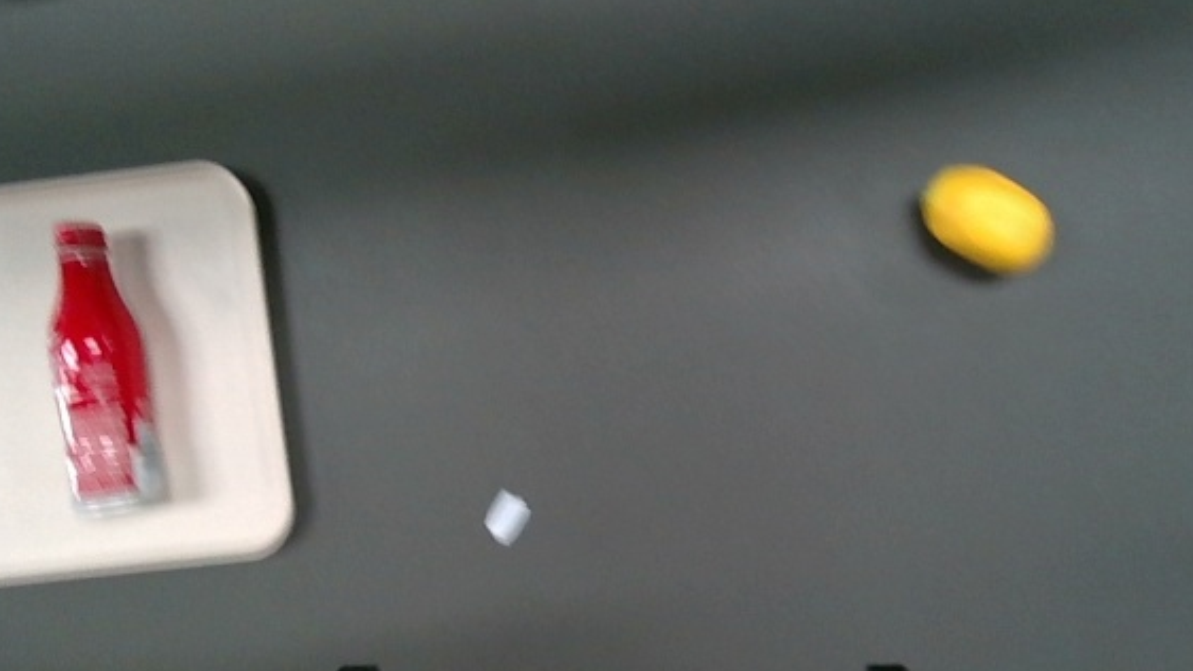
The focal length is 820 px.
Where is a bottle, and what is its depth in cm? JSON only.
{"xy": [96, 351], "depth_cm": 53.5}
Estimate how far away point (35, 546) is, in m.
0.58
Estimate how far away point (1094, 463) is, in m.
0.55
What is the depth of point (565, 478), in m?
0.56
